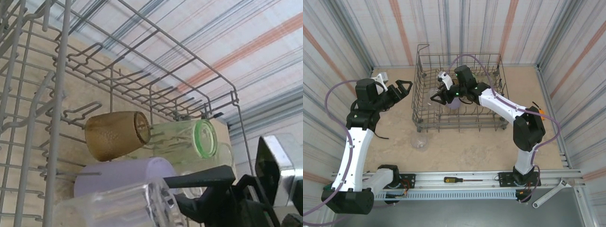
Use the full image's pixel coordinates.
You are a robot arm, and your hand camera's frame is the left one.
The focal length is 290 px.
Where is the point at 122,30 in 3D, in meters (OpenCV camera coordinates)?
(-0.063, -0.180, 0.646)

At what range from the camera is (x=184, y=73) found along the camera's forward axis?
0.793m

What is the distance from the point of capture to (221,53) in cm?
73.8

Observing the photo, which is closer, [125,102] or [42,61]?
[42,61]

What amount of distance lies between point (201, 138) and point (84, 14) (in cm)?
35.0

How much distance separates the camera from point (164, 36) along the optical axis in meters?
0.672

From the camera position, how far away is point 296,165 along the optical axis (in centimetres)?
19.6

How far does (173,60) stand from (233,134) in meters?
0.413

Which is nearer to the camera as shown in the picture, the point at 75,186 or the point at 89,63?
the point at 75,186

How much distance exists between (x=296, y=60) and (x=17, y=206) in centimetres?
78.0

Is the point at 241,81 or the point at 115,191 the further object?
the point at 241,81

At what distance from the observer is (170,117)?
0.716 m

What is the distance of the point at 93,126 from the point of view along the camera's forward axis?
1.405ft

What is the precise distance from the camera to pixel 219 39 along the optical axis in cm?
69.9

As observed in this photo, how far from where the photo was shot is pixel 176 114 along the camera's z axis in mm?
693

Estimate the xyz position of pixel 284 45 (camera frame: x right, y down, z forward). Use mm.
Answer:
(319, -163, 731)

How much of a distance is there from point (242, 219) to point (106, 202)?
11.1 cm
